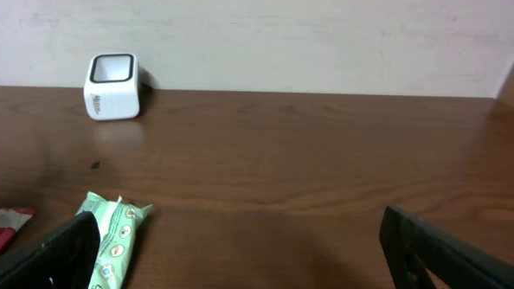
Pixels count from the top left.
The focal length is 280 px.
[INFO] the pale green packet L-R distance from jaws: Left: 10.8 cm
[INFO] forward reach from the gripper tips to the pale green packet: 13.4 cm
